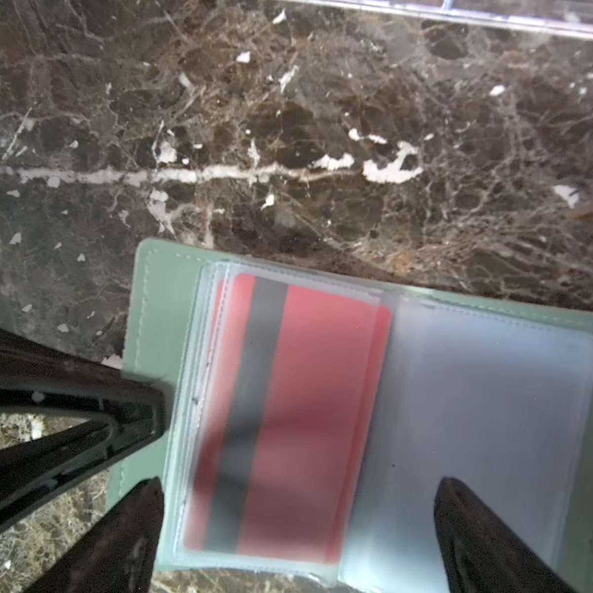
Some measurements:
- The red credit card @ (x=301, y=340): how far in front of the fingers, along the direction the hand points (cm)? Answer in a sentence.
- Along the tool axis, the red credit card @ (x=301, y=340) sits beyond the tool tip by 3.6 cm.
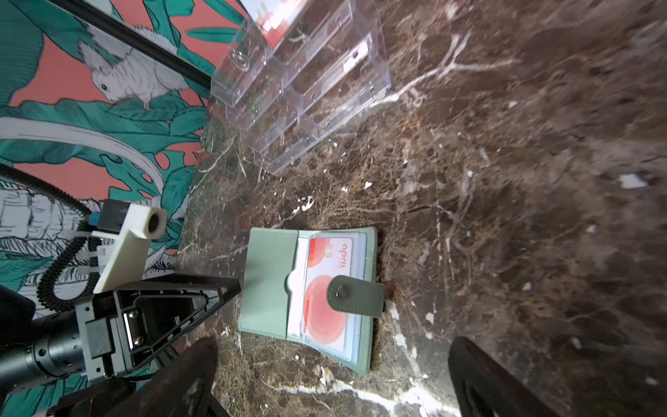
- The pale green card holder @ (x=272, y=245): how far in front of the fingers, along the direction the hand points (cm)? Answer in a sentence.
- Along the tool axis, the pale green card holder @ (x=272, y=245) sits beyond the tool tip by 17.5 cm.
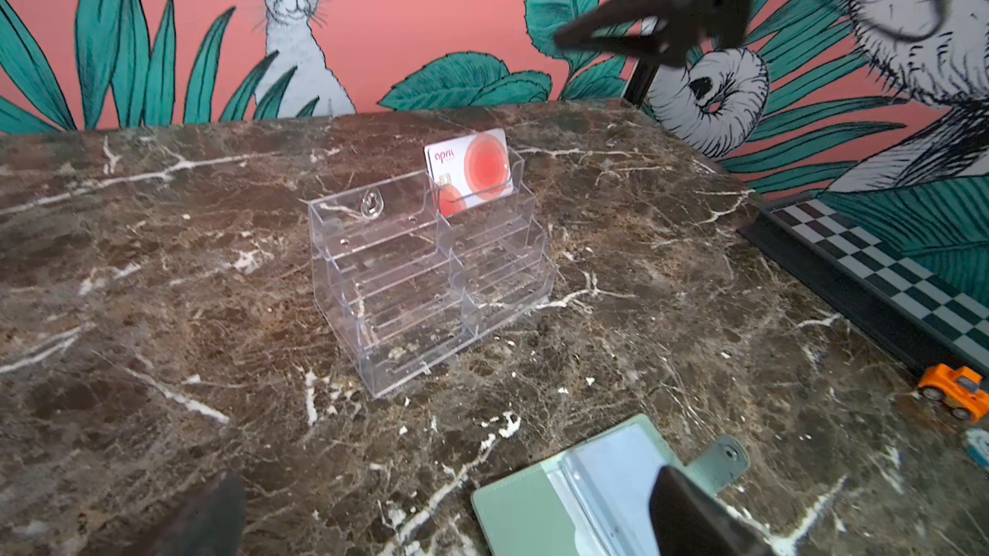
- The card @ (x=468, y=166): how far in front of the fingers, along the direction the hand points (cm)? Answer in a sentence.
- Along the tool axis, the card @ (x=468, y=166) sits beyond the tool tip by 29.3 cm.
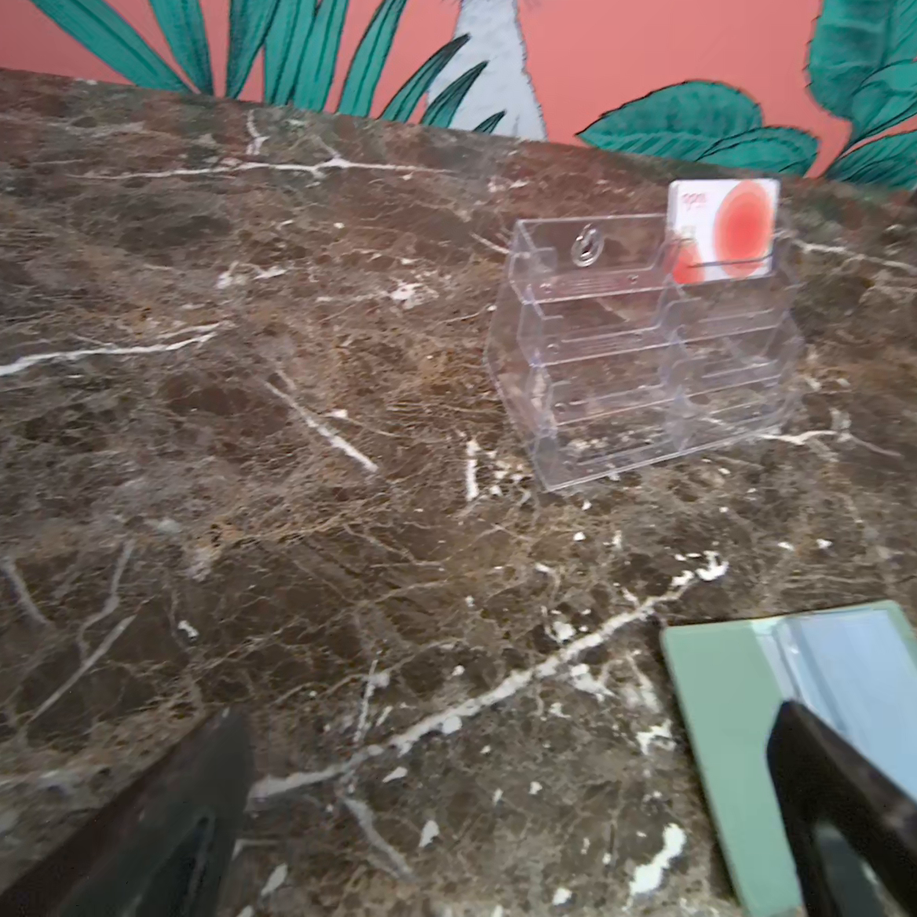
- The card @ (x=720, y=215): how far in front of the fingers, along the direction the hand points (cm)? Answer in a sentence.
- Along the tool axis, the card @ (x=720, y=215) sits beyond the tool tip by 28.8 cm.
